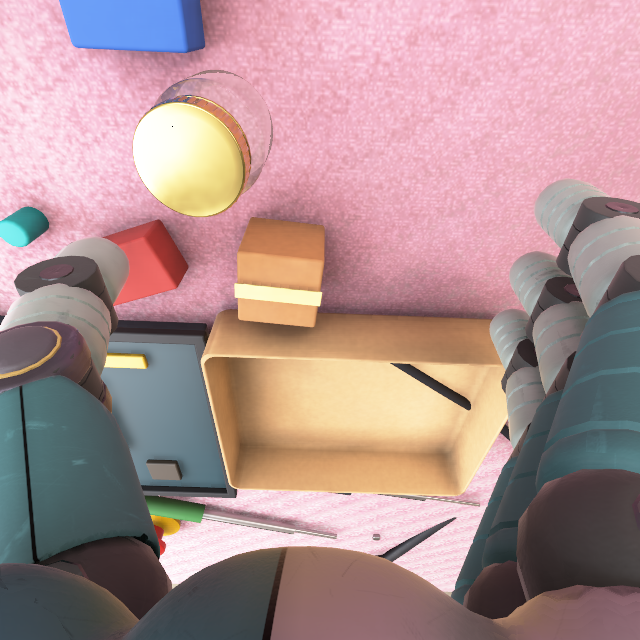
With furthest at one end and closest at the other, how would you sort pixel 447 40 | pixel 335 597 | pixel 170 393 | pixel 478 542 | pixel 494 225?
pixel 170 393
pixel 494 225
pixel 447 40
pixel 478 542
pixel 335 597

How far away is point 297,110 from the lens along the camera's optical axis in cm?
20.5

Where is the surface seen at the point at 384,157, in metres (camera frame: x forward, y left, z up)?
(0.220, -0.037, 0.094)

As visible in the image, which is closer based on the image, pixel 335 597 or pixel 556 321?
pixel 335 597

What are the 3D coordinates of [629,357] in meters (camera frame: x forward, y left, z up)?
(0.076, -0.062, -0.007)

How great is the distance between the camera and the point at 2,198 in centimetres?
23.8

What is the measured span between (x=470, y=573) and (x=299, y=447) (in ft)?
0.945

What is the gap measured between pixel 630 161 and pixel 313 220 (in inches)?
7.34

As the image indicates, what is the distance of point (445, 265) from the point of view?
0.263 m

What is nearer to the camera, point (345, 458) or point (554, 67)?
point (554, 67)

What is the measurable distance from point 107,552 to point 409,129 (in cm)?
22.2

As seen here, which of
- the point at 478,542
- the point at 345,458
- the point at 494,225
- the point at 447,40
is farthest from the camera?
the point at 345,458

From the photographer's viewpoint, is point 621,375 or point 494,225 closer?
point 621,375

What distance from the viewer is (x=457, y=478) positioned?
0.367 m

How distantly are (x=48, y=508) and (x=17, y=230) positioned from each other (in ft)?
0.697

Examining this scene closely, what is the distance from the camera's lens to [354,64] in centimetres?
19.2

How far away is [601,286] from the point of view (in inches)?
4.55

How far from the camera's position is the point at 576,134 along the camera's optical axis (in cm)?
21.1

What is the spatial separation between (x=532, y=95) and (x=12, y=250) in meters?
0.334

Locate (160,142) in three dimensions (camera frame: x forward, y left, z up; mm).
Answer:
(151, 63, 70)

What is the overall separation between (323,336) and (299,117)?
133 mm

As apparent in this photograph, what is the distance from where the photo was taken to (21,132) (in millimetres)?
214

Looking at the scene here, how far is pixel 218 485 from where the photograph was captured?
1.411ft
